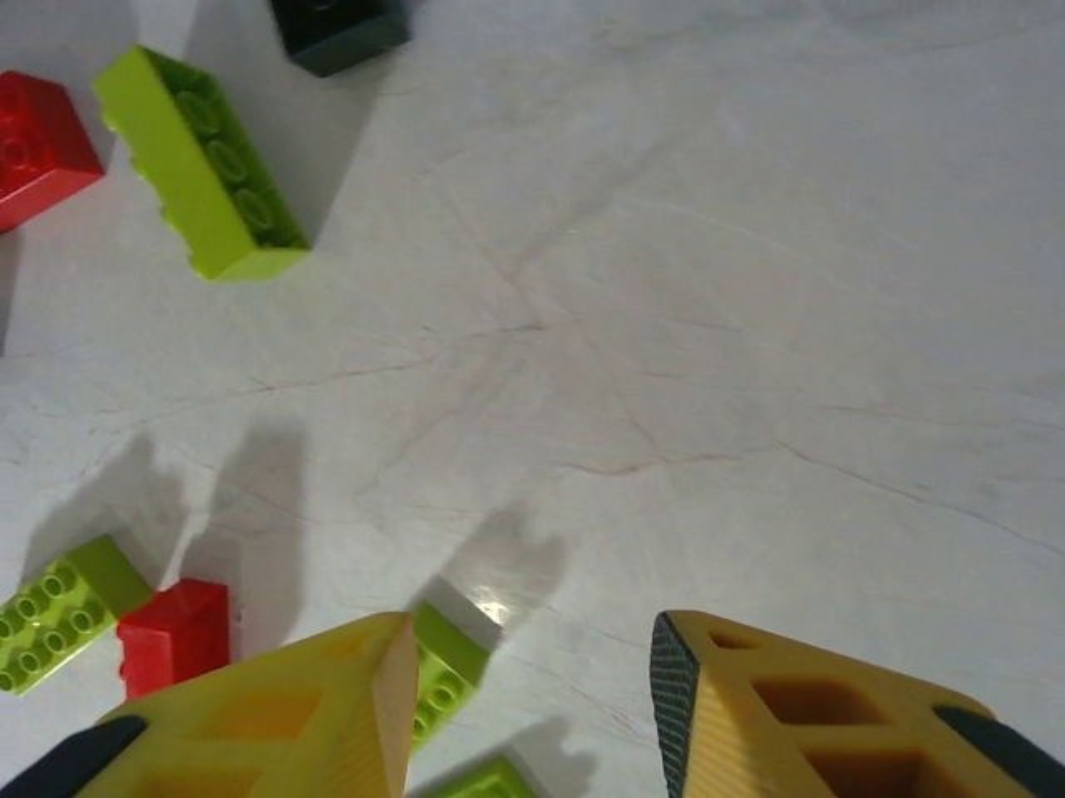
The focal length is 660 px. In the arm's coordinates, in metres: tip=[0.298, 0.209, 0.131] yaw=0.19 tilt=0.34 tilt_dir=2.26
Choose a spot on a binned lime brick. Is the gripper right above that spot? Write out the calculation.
Binned lime brick: at (168, 107)
Where the gripper would land: (595, 452)
Gap right in the image ~ -0.114 m
Gap up in the image ~ 0.102 m
Image right, in the arm's axes = (cos(yaw), sin(yaw)) = (cos(0.19), sin(0.19)) = (0.982, 0.189)
Image up, in the arm's axes = (-sin(yaw), cos(yaw)) = (-0.189, 0.982)
Move = gap right * image right + gap up * image up = -0.114 * (0.982, 0.189) + 0.102 * (-0.189, 0.982) = (-0.131, 0.079) m
Goal = tip + move = (0.298, 0.209) + (-0.131, 0.079) = (0.167, 0.288) m
Length of the move = sqrt((-0.131)**2 + 0.079**2) = 0.153 m
Lined up (within 0.02 m)? 0.153 >= 0.02, so no
